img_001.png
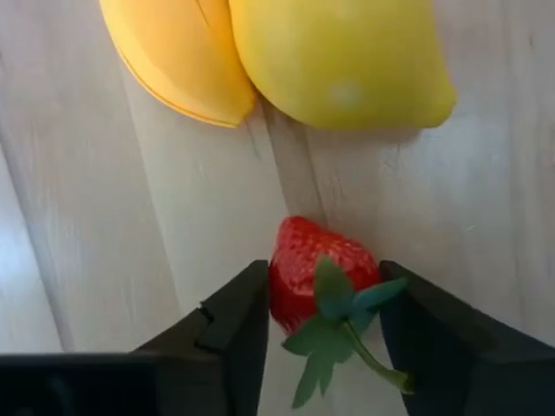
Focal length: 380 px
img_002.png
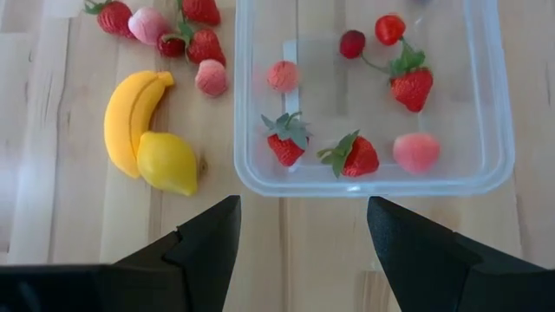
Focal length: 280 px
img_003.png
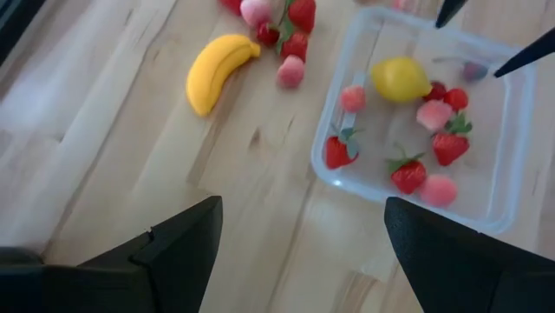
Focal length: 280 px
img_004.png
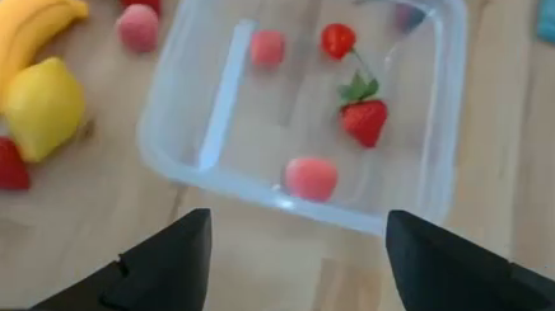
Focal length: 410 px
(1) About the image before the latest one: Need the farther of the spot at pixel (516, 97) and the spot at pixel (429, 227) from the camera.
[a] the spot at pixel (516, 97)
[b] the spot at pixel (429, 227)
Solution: a
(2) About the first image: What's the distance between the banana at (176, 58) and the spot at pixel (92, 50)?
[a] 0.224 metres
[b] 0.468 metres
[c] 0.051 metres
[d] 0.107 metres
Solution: c
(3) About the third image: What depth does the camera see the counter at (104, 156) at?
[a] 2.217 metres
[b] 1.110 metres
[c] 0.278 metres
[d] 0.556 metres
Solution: c
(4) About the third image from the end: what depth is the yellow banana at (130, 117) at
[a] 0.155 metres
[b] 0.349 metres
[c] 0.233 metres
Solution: c
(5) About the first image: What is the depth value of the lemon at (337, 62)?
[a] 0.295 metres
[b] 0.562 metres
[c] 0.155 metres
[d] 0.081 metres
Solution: d
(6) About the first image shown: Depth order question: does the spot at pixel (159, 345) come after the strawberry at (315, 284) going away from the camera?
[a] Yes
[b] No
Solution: b
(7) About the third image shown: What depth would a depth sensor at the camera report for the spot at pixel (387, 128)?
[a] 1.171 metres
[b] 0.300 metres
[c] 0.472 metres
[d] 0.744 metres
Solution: b
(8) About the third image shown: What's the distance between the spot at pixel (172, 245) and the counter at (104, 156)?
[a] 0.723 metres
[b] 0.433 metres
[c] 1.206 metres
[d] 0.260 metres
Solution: d
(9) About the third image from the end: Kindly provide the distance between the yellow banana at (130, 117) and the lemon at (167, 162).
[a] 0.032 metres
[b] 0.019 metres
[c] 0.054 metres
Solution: c
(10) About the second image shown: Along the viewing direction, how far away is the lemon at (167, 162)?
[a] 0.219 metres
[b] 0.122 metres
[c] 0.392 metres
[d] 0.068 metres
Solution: a
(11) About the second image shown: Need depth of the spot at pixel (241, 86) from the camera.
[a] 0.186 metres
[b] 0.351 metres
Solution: a
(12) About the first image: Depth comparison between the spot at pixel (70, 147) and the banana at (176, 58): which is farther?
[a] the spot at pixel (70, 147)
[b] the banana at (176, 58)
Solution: a
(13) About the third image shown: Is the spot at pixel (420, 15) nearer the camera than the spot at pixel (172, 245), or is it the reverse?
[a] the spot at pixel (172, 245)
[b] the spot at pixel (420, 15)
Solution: a
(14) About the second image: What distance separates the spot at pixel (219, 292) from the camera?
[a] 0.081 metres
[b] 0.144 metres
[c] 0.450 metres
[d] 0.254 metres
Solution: a
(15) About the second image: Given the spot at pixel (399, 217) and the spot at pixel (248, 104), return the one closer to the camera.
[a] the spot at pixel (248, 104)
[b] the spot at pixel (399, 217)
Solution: b
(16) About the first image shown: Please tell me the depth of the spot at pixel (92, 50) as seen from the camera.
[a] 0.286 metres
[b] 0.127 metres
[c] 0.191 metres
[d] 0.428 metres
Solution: b
